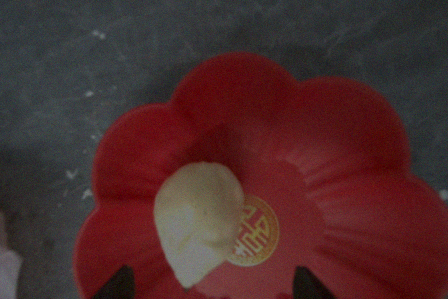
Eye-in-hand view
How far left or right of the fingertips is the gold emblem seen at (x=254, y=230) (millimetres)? 37 mm right
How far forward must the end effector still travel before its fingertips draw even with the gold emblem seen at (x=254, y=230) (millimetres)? 84 mm
